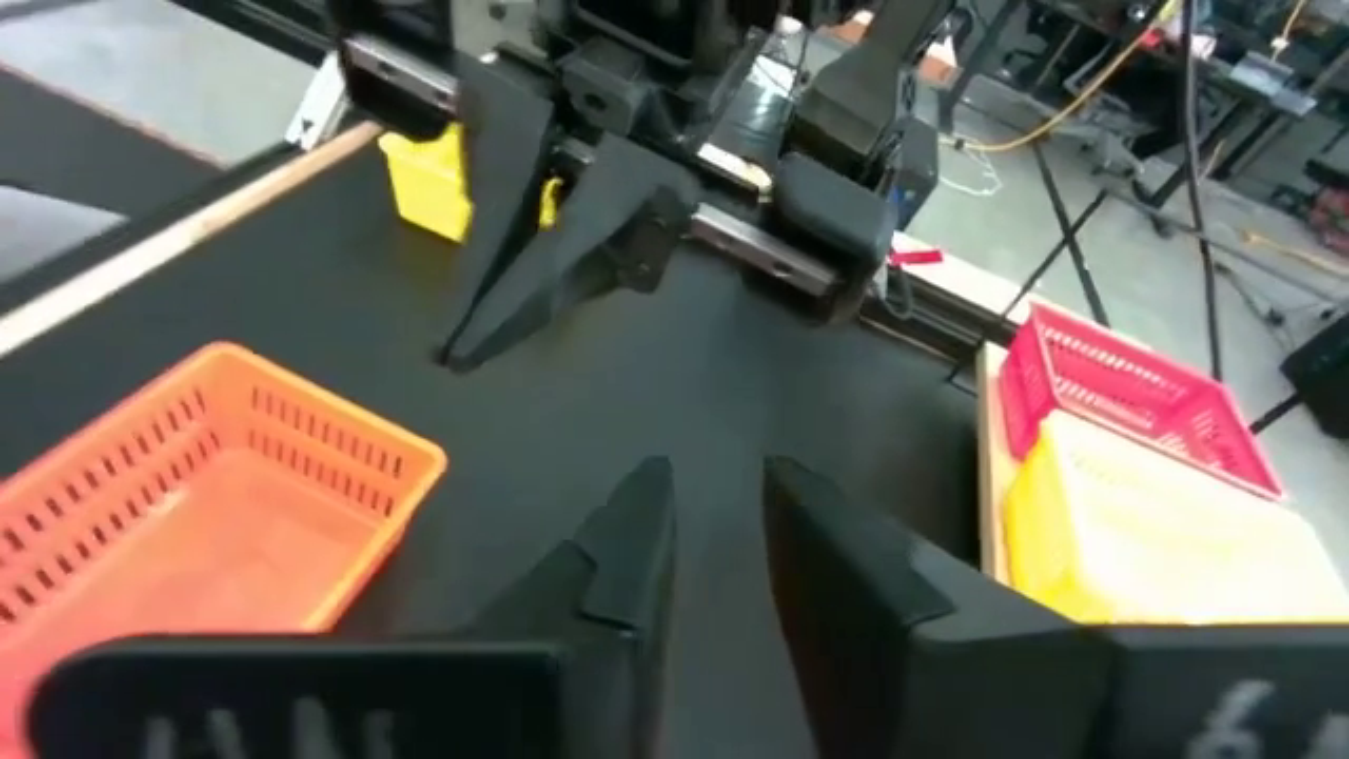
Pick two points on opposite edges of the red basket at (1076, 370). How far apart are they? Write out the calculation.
Physical size: about 15.2 cm
Opposite edges: (1000, 377), (1241, 415)
Apparent size = sqrt((1241 - 1000)^2 + (415 - 377)^2) = 244 px
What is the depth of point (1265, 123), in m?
3.58
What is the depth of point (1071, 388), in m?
0.49
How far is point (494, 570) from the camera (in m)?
0.32
